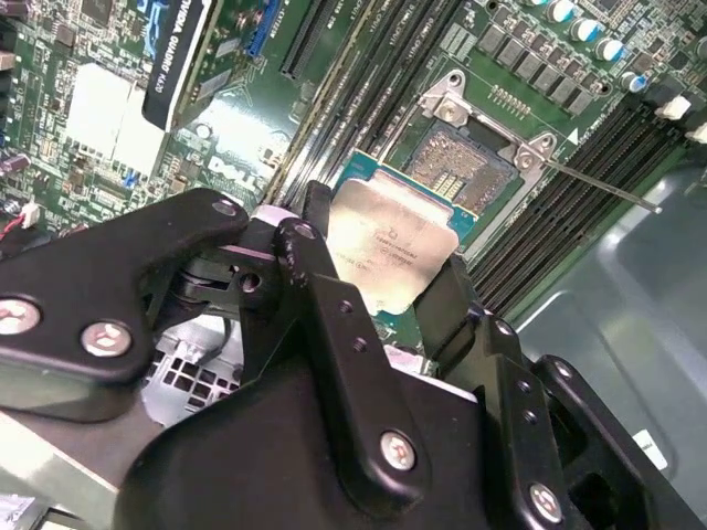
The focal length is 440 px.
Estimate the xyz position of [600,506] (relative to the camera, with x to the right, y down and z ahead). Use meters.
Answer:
(0.051, 0.050, 0.089)

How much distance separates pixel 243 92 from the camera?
0.21m

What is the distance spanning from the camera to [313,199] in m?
0.13

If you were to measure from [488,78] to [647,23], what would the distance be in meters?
0.07

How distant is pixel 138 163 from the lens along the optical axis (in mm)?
225

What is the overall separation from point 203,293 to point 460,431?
2.43 inches

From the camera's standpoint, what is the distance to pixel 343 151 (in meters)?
0.22

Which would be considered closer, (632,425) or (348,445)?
(348,445)

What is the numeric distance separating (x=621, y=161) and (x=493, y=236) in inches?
2.84

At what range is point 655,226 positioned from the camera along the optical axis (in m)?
0.22

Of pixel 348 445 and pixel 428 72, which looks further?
pixel 428 72

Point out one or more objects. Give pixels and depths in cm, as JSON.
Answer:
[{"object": "cpu", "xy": [387, 245], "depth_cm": 14.1}, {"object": "socket", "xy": [470, 166], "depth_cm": 22.1}]

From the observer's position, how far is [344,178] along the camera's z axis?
0.13m

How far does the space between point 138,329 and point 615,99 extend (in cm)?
22.7

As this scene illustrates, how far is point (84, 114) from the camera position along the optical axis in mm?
210

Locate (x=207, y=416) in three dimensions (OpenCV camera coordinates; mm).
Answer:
(-20, 22, 62)

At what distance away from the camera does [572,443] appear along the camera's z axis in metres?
0.10

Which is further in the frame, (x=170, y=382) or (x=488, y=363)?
(x=170, y=382)
